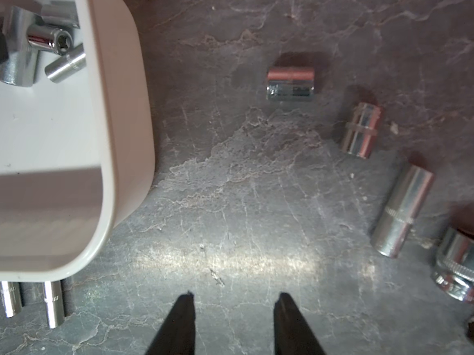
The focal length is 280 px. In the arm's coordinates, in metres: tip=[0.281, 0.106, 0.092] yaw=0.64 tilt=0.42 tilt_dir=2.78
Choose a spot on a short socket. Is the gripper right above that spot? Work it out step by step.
Short socket: pixel (470, 257)
Spot straight below the gripper: (263, 226)
Error right in the picture ≈ 0.103 m
Error up in the picture ≈ 0.001 m
Picture right, in the arm's axes = (cos(yaw), sin(yaw)) = (cos(0.64), sin(0.64)) = (0.802, 0.597)
Picture up, in the arm's axes = (-sin(yaw), cos(yaw)) = (-0.597, 0.802)
Move = error right × picture right + error up × picture up = 0.103 × (0.802, 0.597) + 0.001 × (-0.597, 0.802) = (0.082, 0.062) m
Goal = tip + move = (0.281, 0.106) + (0.082, 0.062) = (0.363, 0.168) m
Length of the move = √(0.082² + 0.062²) = 0.103 m
Lined up (within 0.02 m)? 0.103 ≥ 0.02, so no
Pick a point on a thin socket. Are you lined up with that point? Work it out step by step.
Thin socket: pixel (408, 194)
Spot straight below the gripper: (263, 226)
Error right in the picture ≈ 0.077 m
Error up in the picture ≈ 0.026 m
Picture right, in the arm's axes = (cos(yaw), sin(yaw)) = (cos(0.64), sin(0.64)) = (0.802, 0.597)
Picture up, in the arm's axes = (-sin(yaw), cos(yaw)) = (-0.597, 0.802)
Move = error right × picture right + error up × picture up = 0.077 × (0.802, 0.597) + 0.026 × (-0.597, 0.802) = (0.046, 0.067) m
Goal = tip + move = (0.281, 0.106) + (0.046, 0.067) = (0.327, 0.173) m
Length of the move = √(0.046² + 0.067²) = 0.081 m
Lined up (within 0.02 m)? 0.081 ≥ 0.02, so no
